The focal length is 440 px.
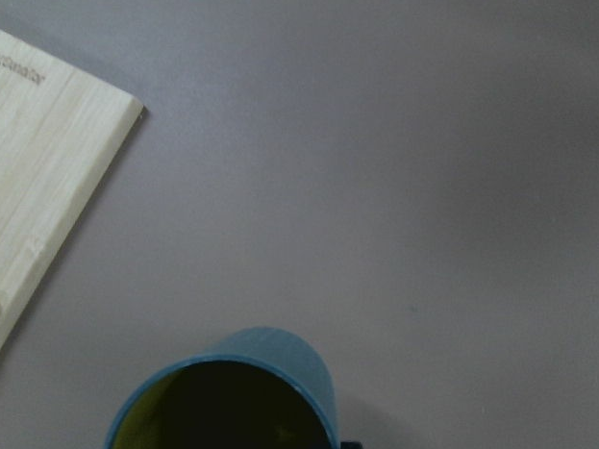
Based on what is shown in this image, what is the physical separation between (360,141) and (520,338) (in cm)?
18.0

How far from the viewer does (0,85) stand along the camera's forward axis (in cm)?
38.2

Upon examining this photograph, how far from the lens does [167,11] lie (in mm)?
389

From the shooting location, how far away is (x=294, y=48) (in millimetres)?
365

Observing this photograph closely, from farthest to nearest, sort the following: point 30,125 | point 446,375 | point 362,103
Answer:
point 30,125 → point 362,103 → point 446,375

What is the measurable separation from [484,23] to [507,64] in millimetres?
39

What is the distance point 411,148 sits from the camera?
1.100 ft

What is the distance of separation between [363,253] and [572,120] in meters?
0.178

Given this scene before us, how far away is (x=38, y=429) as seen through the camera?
0.341 m

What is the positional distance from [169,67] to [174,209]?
0.406 feet

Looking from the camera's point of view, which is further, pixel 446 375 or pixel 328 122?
pixel 328 122

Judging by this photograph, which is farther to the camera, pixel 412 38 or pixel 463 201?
pixel 412 38

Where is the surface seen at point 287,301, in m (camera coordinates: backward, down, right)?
(-0.330, 0.057, -0.009)

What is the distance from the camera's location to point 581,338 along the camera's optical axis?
29.5 cm

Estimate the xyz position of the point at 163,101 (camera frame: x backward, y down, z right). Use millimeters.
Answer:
(-374, -104, -114)

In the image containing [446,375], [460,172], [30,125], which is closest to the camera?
[446,375]

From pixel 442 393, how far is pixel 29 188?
35.3 centimetres

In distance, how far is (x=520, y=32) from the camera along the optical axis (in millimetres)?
338

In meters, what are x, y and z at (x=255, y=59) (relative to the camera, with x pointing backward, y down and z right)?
(-0.368, -0.137, -0.037)

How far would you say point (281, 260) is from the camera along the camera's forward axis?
0.336 meters

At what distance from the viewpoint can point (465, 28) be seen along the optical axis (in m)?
0.345

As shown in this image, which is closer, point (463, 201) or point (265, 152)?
point (463, 201)

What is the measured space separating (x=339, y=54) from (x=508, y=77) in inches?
5.08
